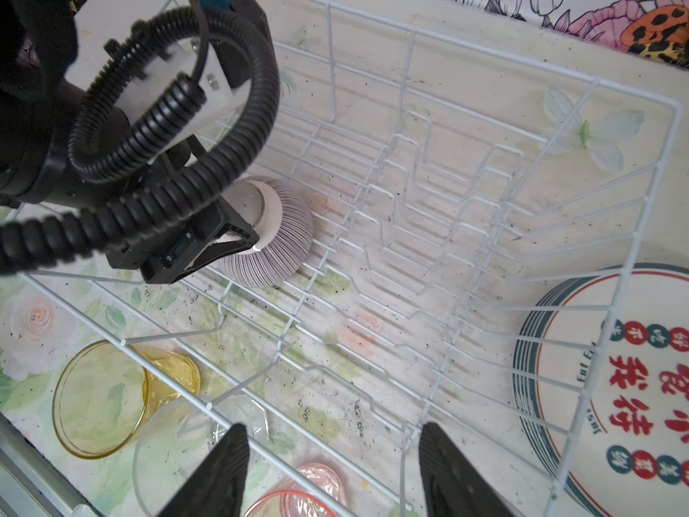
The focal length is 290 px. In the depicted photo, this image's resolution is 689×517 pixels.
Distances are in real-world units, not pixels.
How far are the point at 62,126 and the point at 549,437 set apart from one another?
13.89 inches

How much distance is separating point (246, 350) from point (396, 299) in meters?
0.169

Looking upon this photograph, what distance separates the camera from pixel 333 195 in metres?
0.347

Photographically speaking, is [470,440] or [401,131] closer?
[470,440]

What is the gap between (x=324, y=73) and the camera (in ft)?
1.311

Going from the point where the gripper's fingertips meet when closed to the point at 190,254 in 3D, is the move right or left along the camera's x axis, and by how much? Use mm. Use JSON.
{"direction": "left", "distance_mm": 90}

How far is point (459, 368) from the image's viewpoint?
28.3cm

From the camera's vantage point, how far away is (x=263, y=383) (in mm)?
295

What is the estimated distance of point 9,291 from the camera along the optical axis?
35.3 centimetres

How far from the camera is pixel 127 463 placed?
0.284 metres

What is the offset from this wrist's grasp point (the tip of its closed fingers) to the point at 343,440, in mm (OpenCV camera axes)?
(3, 111, 182)

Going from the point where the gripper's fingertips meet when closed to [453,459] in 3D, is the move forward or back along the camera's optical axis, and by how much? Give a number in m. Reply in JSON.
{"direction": "back", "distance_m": 0.020}

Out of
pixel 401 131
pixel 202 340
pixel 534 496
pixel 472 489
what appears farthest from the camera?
pixel 401 131

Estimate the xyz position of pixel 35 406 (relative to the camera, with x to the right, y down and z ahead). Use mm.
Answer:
(-356, 158, 309)

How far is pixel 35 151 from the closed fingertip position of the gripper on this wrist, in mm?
164

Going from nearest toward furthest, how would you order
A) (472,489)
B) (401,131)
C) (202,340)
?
1. (472,489)
2. (202,340)
3. (401,131)

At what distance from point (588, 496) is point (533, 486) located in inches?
1.93

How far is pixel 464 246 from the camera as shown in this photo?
12.46 inches

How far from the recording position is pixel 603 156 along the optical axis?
1.091 feet

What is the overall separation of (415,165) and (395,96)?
98mm

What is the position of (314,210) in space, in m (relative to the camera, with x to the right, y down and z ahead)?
(-0.037, -0.052, 0.344)

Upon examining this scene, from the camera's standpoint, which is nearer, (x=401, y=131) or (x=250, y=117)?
(x=250, y=117)

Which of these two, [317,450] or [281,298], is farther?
[281,298]

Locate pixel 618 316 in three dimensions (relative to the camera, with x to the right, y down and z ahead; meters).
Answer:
(0.236, 0.047, 0.257)

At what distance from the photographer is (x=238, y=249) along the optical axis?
22.8 cm

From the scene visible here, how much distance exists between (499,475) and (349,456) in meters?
0.135

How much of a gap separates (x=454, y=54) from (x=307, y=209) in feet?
0.916
